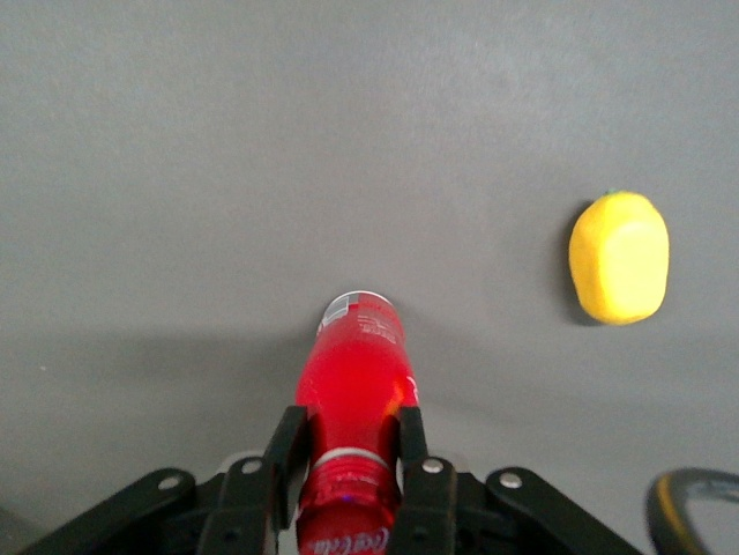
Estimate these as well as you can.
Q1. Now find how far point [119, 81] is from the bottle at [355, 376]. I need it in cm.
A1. 24.3 cm

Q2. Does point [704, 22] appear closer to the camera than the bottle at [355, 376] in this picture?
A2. no

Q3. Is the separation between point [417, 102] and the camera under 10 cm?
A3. no

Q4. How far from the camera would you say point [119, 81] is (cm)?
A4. 27.2 cm

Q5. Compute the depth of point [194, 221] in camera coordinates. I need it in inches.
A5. 11.3 in

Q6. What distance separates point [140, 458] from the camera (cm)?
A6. 31.0 cm

